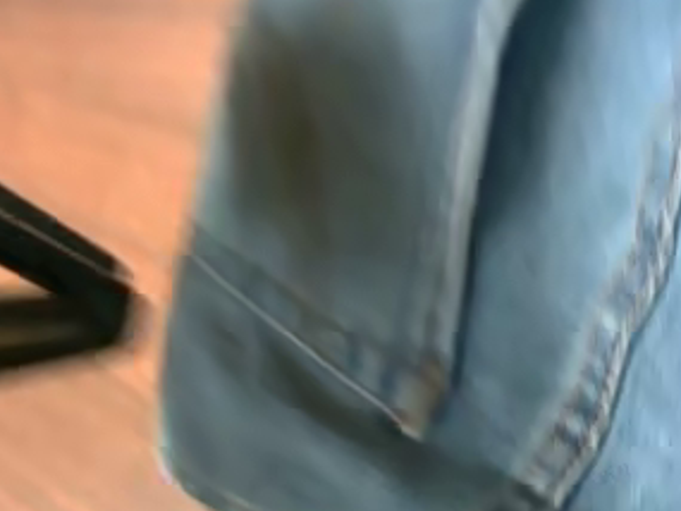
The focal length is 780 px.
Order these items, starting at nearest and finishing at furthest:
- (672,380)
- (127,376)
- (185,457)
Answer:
(672,380), (185,457), (127,376)

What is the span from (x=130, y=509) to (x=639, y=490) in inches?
8.49

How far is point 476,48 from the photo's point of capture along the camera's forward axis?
0.736ft

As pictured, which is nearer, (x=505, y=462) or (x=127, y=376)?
(x=505, y=462)

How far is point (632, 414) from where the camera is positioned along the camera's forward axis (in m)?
0.185

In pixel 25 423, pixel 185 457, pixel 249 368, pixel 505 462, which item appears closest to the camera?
pixel 505 462

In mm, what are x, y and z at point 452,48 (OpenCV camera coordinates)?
(34, -61, 231)

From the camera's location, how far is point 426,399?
9.03 inches

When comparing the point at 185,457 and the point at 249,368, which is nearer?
the point at 249,368

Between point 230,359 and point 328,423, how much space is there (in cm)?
5.0

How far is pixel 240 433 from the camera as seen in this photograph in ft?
0.918

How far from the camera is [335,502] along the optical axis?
9.77 inches

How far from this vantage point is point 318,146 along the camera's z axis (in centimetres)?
26.6

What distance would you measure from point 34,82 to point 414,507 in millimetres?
280

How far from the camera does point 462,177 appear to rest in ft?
0.743

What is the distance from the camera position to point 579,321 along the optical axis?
0.647ft

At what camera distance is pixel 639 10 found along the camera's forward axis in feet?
0.631

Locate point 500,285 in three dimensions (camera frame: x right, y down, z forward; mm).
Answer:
(46, 8, 216)

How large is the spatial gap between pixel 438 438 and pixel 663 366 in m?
0.073

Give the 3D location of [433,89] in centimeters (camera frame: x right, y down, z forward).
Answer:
(2.9, -5.0, 23.5)

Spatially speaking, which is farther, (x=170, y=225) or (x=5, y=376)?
(x=170, y=225)

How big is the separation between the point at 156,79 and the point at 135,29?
0.093ft

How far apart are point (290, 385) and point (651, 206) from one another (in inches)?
5.33
